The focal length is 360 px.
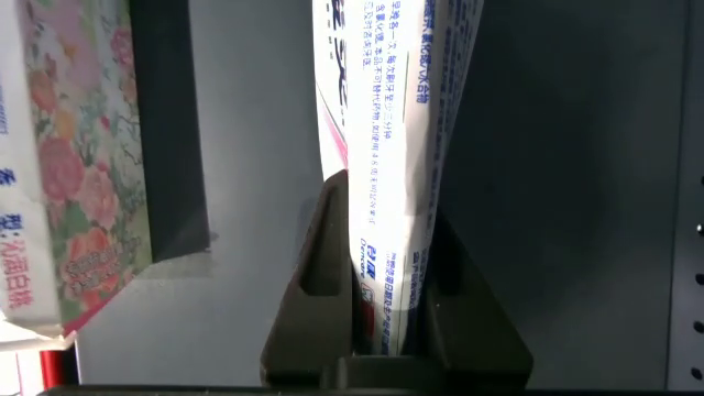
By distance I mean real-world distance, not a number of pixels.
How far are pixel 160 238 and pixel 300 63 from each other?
0.306ft

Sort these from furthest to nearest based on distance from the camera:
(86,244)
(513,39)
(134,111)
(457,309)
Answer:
(513,39), (134,111), (86,244), (457,309)

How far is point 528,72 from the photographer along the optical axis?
172 mm

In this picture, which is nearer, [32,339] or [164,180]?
[32,339]

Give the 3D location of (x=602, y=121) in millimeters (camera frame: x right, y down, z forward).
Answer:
(125, -38, 177)

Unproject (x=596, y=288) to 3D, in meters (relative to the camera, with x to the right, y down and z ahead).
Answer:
(0.129, 0.048, 0.187)

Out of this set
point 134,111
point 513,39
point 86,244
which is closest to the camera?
point 86,244

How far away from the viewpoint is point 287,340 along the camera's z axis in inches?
2.64

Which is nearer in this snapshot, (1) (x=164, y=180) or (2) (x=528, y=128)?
(1) (x=164, y=180)

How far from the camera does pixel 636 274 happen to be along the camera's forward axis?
7.31 inches

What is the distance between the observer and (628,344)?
7.49 inches

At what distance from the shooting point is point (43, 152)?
89 mm

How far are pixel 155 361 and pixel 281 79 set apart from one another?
131mm

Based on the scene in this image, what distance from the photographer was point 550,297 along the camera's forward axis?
0.186m

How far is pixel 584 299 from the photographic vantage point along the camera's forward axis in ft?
0.614

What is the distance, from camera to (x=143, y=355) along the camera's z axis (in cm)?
15.1

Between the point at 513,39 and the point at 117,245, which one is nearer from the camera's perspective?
the point at 117,245

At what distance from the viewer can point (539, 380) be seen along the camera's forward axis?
192 millimetres

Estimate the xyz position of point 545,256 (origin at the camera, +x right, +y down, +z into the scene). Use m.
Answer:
(0.100, 0.030, 0.183)

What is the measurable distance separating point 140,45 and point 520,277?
0.204m

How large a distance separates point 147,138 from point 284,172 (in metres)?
0.056

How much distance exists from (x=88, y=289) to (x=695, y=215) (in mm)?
257
